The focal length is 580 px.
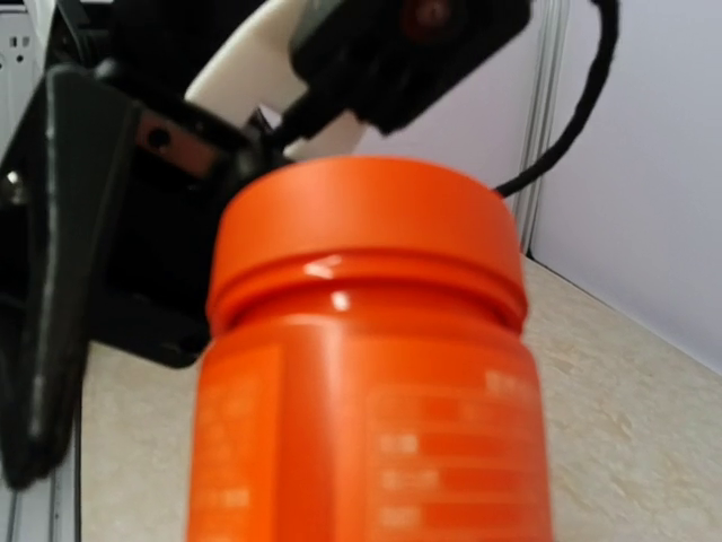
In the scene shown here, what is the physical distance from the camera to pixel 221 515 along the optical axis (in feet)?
0.201

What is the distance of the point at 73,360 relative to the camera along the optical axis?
81 mm

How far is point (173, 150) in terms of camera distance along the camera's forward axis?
0.140 m

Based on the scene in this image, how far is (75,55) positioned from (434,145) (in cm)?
73.3

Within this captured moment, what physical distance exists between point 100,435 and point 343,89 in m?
0.434

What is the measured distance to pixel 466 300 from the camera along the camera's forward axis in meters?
0.072

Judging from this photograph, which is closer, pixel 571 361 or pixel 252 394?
pixel 252 394

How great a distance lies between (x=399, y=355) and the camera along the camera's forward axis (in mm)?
62

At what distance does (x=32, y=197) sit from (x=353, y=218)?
0.212 feet

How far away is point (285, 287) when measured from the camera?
0.070m

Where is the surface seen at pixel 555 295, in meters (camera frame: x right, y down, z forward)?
(0.300, 0.036, 0.834)

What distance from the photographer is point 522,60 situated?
3.000 ft

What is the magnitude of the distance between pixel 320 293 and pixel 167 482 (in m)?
0.413

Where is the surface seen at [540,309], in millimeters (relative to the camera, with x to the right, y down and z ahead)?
(258, 53, 778)

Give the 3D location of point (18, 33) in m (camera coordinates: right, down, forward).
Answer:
(-0.287, -0.203, 0.429)

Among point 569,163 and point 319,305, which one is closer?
point 319,305

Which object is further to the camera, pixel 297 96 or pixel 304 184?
pixel 297 96

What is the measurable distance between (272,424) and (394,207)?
0.097 ft

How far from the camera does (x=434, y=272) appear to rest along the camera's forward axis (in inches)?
2.71

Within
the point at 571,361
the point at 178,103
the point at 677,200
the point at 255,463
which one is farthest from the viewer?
the point at 677,200

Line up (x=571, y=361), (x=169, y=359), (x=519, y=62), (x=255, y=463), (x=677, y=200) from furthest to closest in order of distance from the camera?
1. (x=519, y=62)
2. (x=677, y=200)
3. (x=571, y=361)
4. (x=169, y=359)
5. (x=255, y=463)

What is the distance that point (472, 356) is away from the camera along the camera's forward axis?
0.065 meters

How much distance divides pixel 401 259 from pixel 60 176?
6.6 cm
